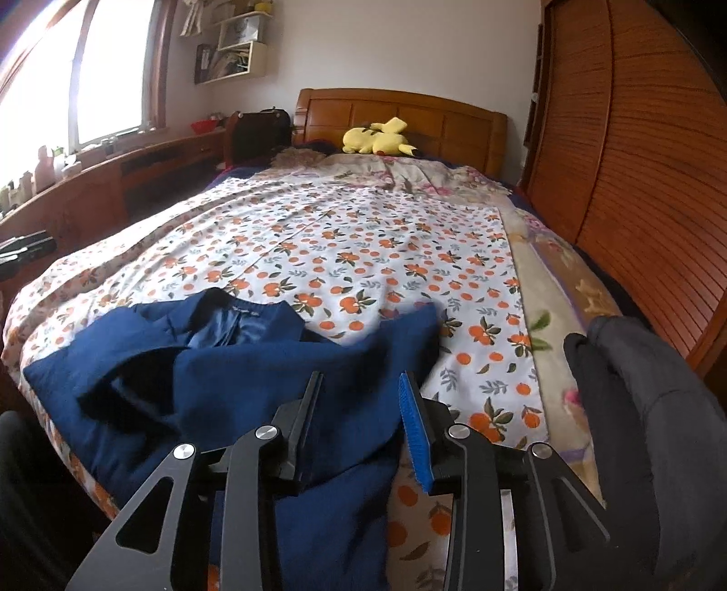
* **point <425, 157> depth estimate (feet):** 5
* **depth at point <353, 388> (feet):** 1
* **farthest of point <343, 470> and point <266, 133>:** point <266, 133>
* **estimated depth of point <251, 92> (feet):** 5
